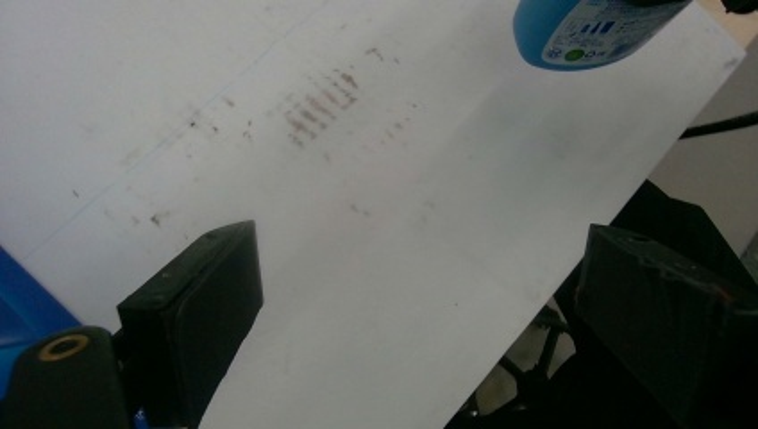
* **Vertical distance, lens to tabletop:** 30 cm.
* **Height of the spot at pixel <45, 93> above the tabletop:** 0 cm.
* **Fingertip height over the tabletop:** 19 cm.
